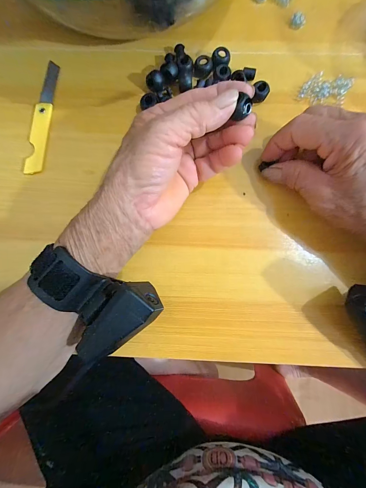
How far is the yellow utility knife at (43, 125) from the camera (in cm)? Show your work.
Edges: (52, 61), (32, 174)
Physical size parallel to the image plane ~ 11.3 cm
Size in pixels = sqrt((52 - 32)**2 + (174 - 61)**2) = 115 px
Focal length ~ 240 px
Distance = focal length * physical size / size in pixels = 240 * 11.3 / 115 = 23.6 cm
